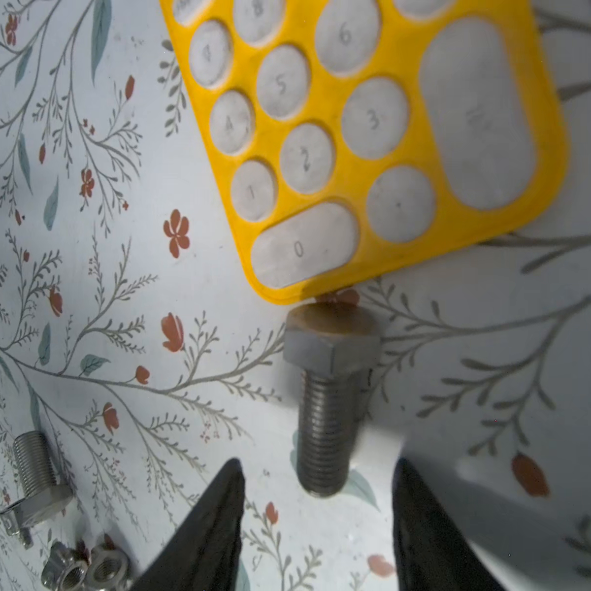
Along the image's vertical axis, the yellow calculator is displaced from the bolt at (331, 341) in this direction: up.
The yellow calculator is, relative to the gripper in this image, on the right.
